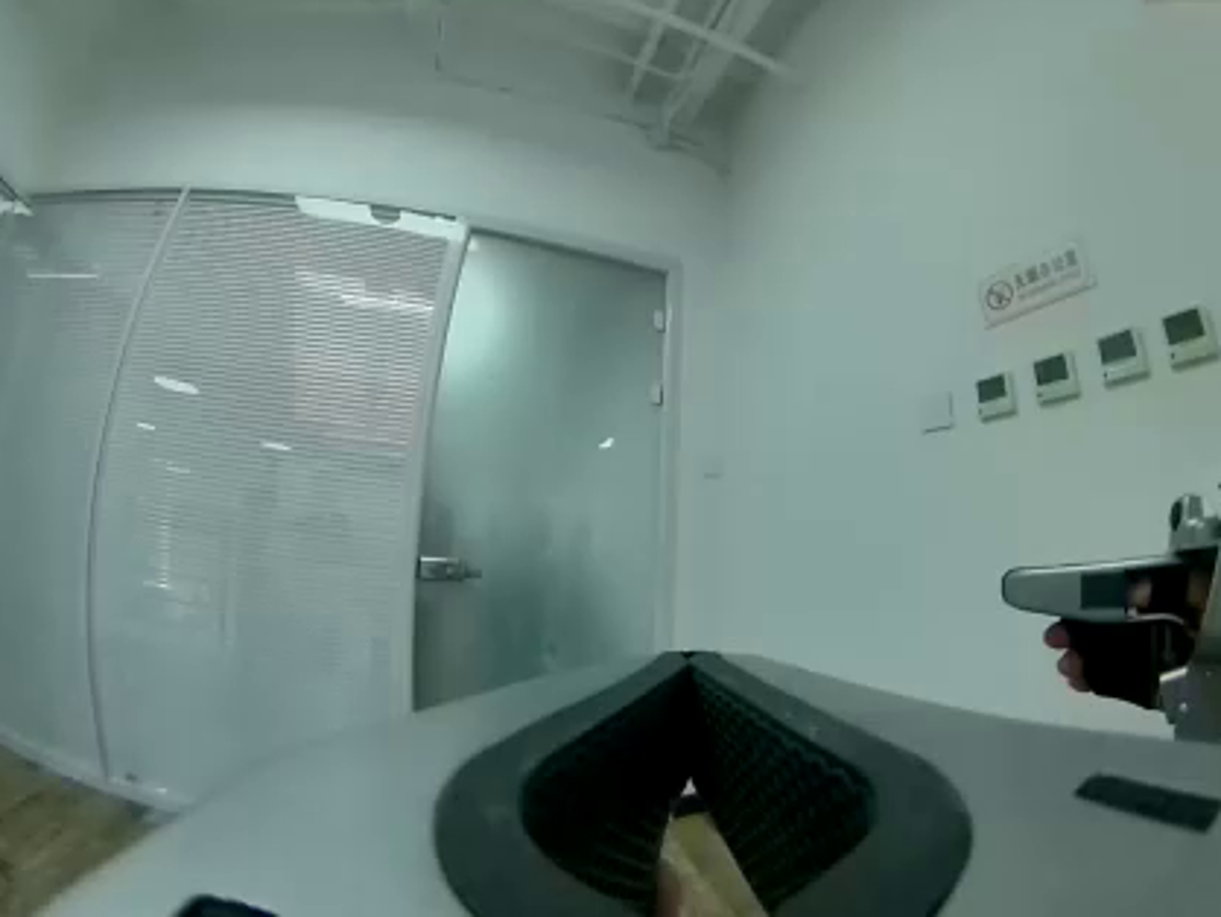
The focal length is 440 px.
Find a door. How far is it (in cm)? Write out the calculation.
Location: (556, 495)
Edge pixels: (425, 467), (664, 480)
Apparent size = sqrt((664 - 425)^2 + (480 - 467)^2) = 239 px
Real size ≈ 87.9 cm
Distance = focal length * real size / apparent size = 440 * 87.9 / 239 = 161.8 cm
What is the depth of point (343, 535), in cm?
118.8
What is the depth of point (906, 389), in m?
1.030
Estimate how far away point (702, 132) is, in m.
2.177
